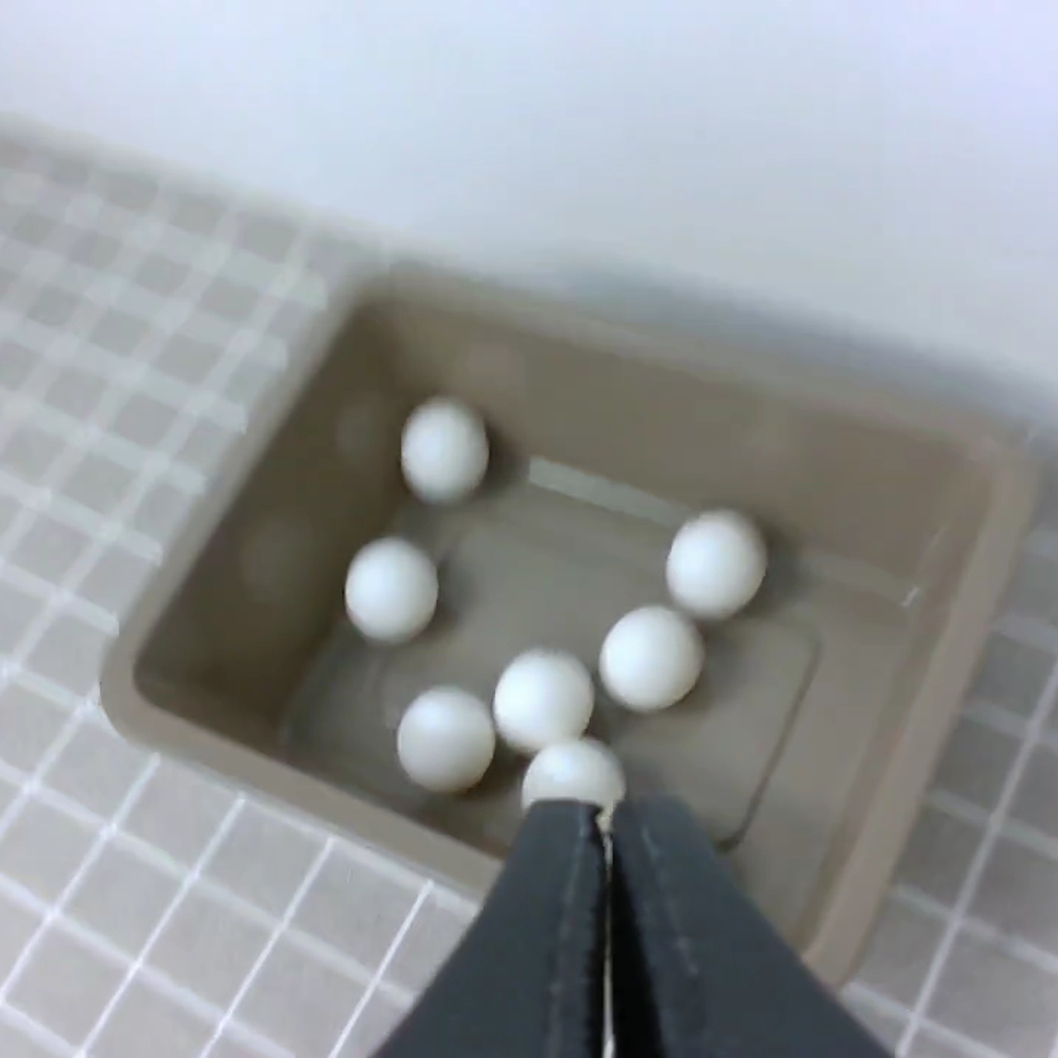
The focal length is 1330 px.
Estimate the ball @ (x=390, y=592)'s real width, not how big it looks in the image. Use centimetres. Answer: about 4.1 centimetres
